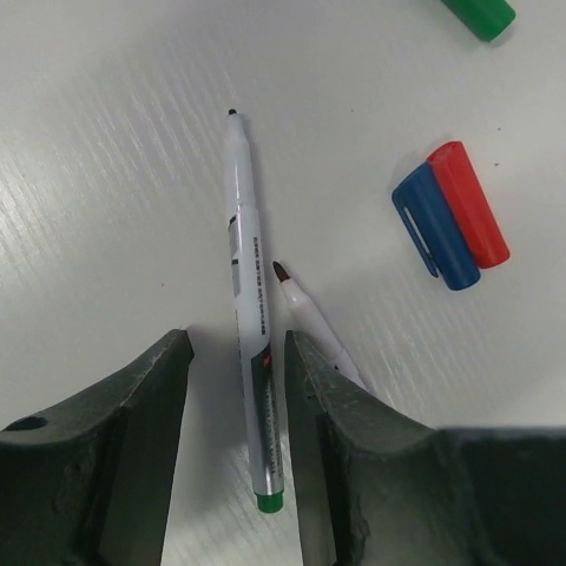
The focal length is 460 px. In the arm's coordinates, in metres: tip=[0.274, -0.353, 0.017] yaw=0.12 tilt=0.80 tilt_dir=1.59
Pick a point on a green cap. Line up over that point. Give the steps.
Green cap: pixel (487, 18)
Spot straight below the gripper: (258, 344)
Error right in the picture ≈ 0.069 m
Error up in the picture ≈ 0.101 m
Picture right, in the arm's axes = (cos(yaw), sin(yaw)) = (cos(0.12), sin(0.12)) = (0.993, 0.120)
Picture up, in the arm's axes = (-sin(yaw), cos(yaw)) = (-0.120, 0.993)
Move = error right * picture right + error up * picture up = 0.069 * (0.993, 0.120) + 0.101 * (-0.120, 0.993) = (0.056, 0.109) m
Goal = tip + move = (0.274, -0.353) + (0.056, 0.109) = (0.330, -0.244) m
Length of the move = sqrt(0.056^2 + 0.109^2) = 0.123 m
Already lined up (within 0.02 m)? 0.123 >= 0.02, so no
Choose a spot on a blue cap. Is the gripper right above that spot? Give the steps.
Blue cap: pixel (419, 201)
Spot straight below the gripper: (258, 344)
Error right in the picture ≈ 0.049 m
Error up in the picture ≈ 0.045 m
Picture right, in the arm's axes = (cos(yaw), sin(yaw)) = (cos(0.12), sin(0.12)) = (0.993, 0.120)
Picture up, in the arm's axes = (-sin(yaw), cos(yaw)) = (-0.120, 0.993)
Move = error right * picture right + error up * picture up = 0.049 * (0.993, 0.120) + 0.045 * (-0.120, 0.993) = (0.043, 0.051) m
Goal = tip + move = (0.274, -0.353) + (0.043, 0.051) = (0.317, -0.302) m
Length of the move = sqrt(0.043^2 + 0.051^2) = 0.067 m
Lined up (within 0.02 m)? 0.067 >= 0.02, so no
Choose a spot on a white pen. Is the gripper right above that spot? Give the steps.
White pen: pixel (251, 311)
Spot straight below the gripper: (258, 344)
Error right in the picture ≈ -0.003 m
Error up in the picture ≈ 0.010 m
Picture right, in the arm's axes = (cos(yaw), sin(yaw)) = (cos(0.12), sin(0.12)) = (0.993, 0.120)
Picture up, in the arm's axes = (-sin(yaw), cos(yaw)) = (-0.120, 0.993)
Move = error right * picture right + error up * picture up = -0.003 * (0.993, 0.120) + 0.010 * (-0.120, 0.993) = (-0.004, 0.010) m
Goal = tip + move = (0.274, -0.353) + (-0.004, 0.010) = (0.270, -0.343) m
Length of the move = sqrt((-0.004)^2 + 0.010^2) = 0.011 m
Lined up (within 0.02 m)? 0.011 < 0.02, so yes
